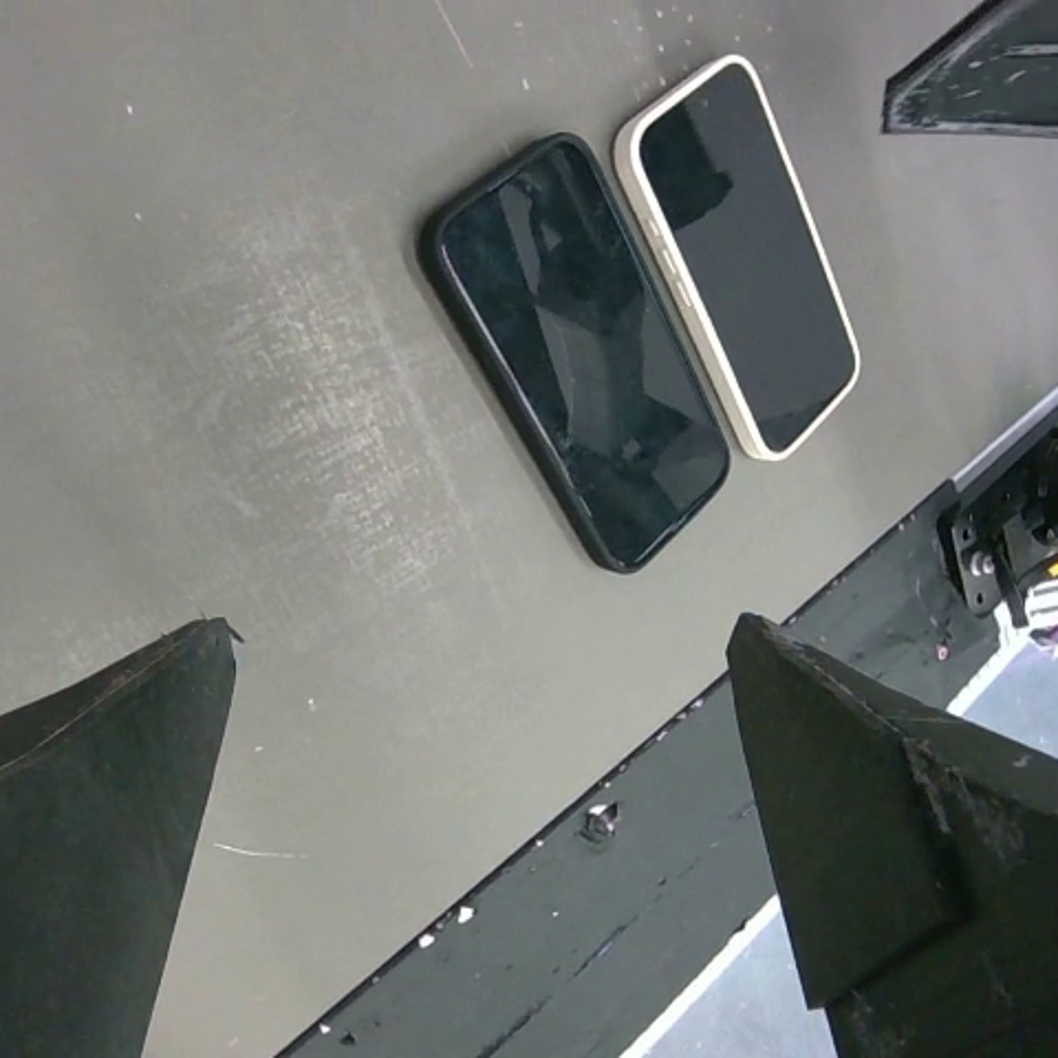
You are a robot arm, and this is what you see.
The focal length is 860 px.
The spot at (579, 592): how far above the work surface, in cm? 0.0 cm
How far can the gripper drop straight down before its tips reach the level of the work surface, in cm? 13.2 cm
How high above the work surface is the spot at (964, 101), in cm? 9.1 cm
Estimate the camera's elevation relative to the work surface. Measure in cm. 25.6 cm
